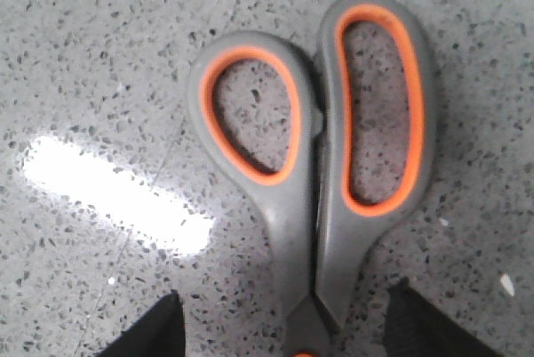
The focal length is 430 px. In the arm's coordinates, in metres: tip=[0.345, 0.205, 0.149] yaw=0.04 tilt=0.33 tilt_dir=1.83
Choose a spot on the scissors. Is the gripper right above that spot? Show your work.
Scissors: at (318, 258)
Going straight down, the gripper lands at: (294, 299)
Gap right in the picture ≈ 0.008 m
Gap up in the picture ≈ 0.013 m
Picture right, in the arm's axes = (cos(yaw), sin(yaw)) = (cos(0.04), sin(0.04)) = (0.999, 0.040)
Picture up, in the arm's axes = (-sin(yaw), cos(yaw)) = (-0.040, 0.999)
Move = gap right × picture right + gap up × picture up = 0.008 × (0.999, 0.040) + 0.013 × (-0.040, 0.999) = (0.007, 0.013) m
Goal = tip + move = (0.345, 0.205) + (0.007, 0.013) = (0.352, 0.218) m
Distance to move = √(0.007² + 0.013²) = 0.015 m
Lined up (within 0.02 m)? 0.015 < 0.02, so yes
